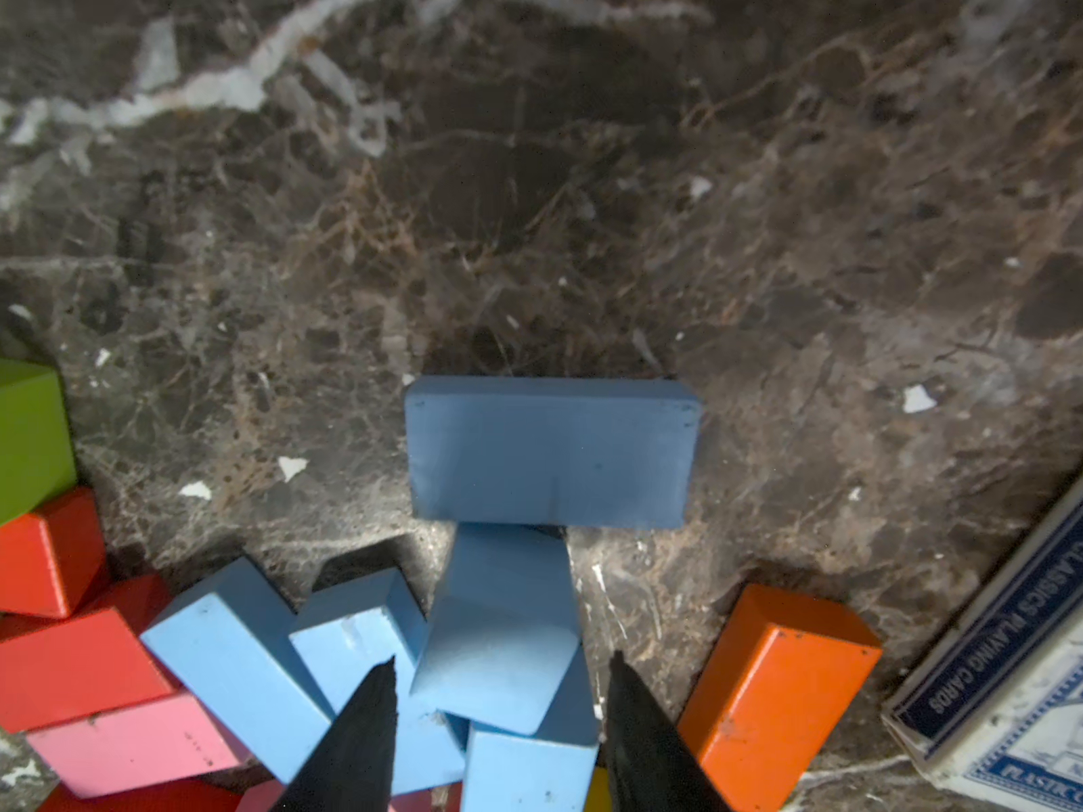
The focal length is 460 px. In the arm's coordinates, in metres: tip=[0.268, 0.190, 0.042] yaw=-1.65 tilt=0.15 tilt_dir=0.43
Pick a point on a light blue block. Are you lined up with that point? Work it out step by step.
Light blue block: pixel (501, 621)
Where the gripper would land: (501, 671)
Error right in the image ≈ 0.000 m
Error up in the image ≈ 0.012 m
Image right, in the arm's axes = (cos(yaw), sin(yaw)) = (cos(-1.65), sin(-1.65)) = (-0.079, -0.997)
Image up, in the arm's axes = (-sin(yaw), cos(yaw)) = (0.997, -0.079)
Move = error right · image right + error up · image up = 0.000 · (-0.079, -0.997) + 0.012 · (0.997, -0.079) = (0.012, -0.001) m
Target = tip + move = (0.268, 0.190) + (0.012, -0.001) = (0.280, 0.189) m
Distance to move = √(0.012² + (-0.001)²) = 0.012 m
Lined up (within 0.02 m)? 0.012 < 0.02, so yes
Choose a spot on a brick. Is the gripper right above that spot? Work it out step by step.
Brick: pixel (795, 655)
Where the gripper would land: (501, 671)
Error right in the image ≈ 0.070 m
Error up in the image ≈ -0.007 m, ignoring height (the point only appears above the landing spot because of the viewpoint)
Image right, in the arm's axes = (cos(yaw), sin(yaw)) = (cos(-1.65), sin(-1.65)) = (-0.079, -0.997)
Image up, in the arm's axes = (-sin(yaw), cos(yaw)) = (0.997, -0.079)
Move = error right · image right + error up · image up = 0.070 · (-0.079, -0.997) + (-0.007) · (0.997, -0.079) = (-0.013, -0.069) m
Target = tip + move = (0.268, 0.190) + (-0.013, -0.069) = (0.255, 0.121) m
Distance to move = √((-0.013)² + (-0.069)²) = 0.070 m
Lined up (within 0.02 m)? 0.070 ≥ 0.02, so no
